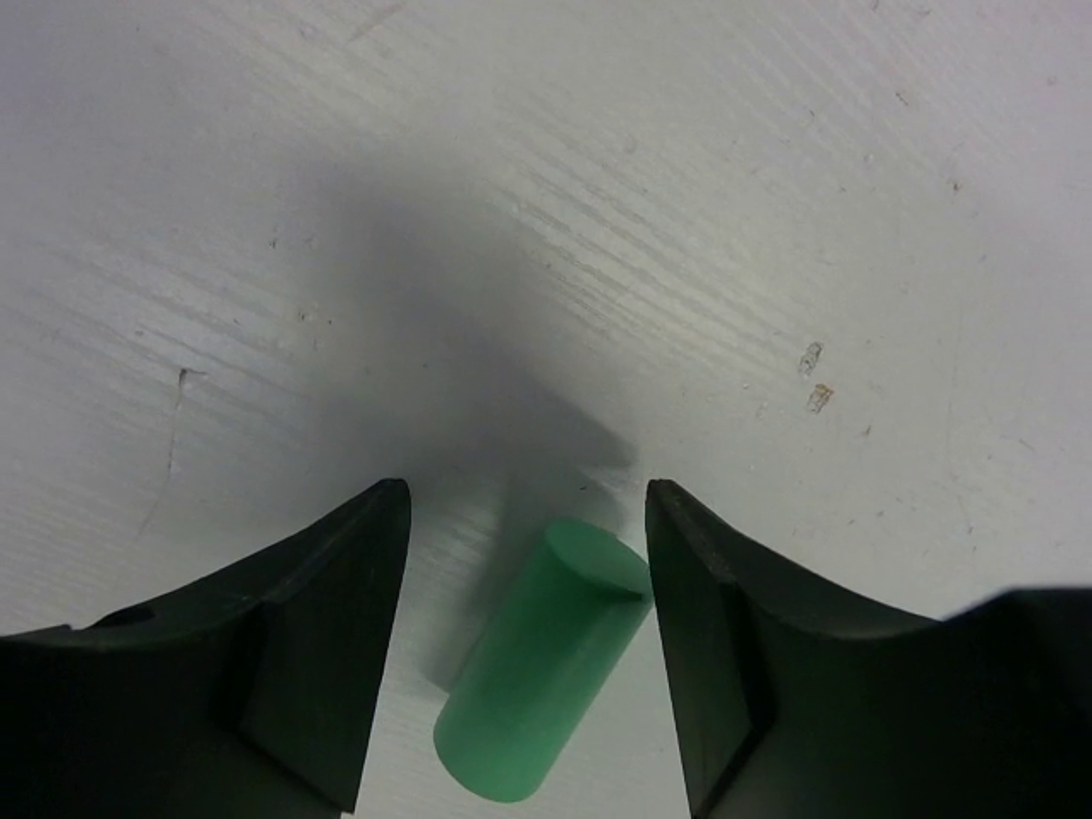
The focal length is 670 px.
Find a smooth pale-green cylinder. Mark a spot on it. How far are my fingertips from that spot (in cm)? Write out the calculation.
Where the fingertips would meet: at (520, 524), depth ≈ 14.8 cm
Smooth pale-green cylinder: at (543, 662), depth ≈ 14.0 cm
Forward = object depth - fingertip depth = 14.0 - 14.8 = -0.8 cm
Right of the fingertips ≈ 0.5 cm
Down from the fingertips ≈ 2.8 cm
Total distance = √(forward² + right² + down²) = √((-0.8)² + 0.5² + 2.8²) = 3.0 cm
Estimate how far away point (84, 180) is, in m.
0.12
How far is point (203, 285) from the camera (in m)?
0.13
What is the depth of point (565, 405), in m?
0.15
